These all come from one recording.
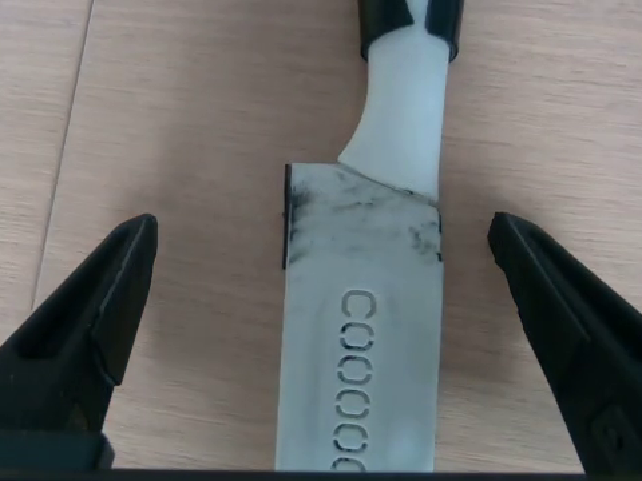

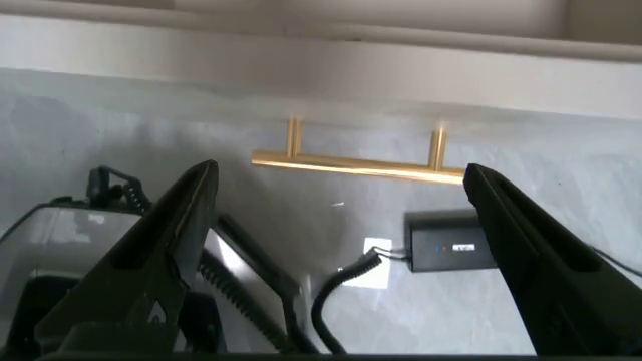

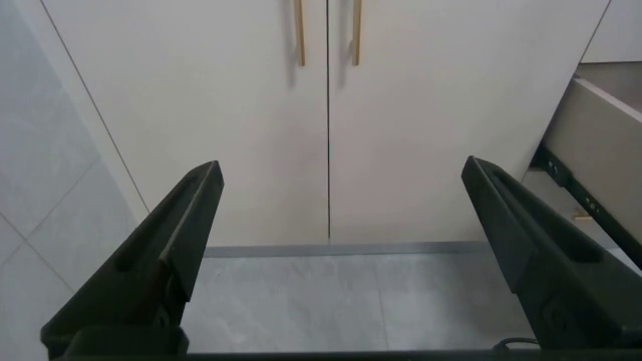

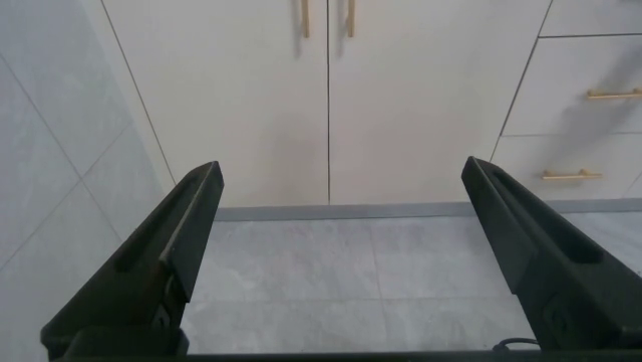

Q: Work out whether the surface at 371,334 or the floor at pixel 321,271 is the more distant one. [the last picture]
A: The floor at pixel 321,271
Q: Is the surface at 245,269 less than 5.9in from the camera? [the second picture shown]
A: No
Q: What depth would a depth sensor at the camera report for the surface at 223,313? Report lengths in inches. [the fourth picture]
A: 31.7in
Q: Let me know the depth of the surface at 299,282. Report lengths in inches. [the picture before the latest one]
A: 34.6in
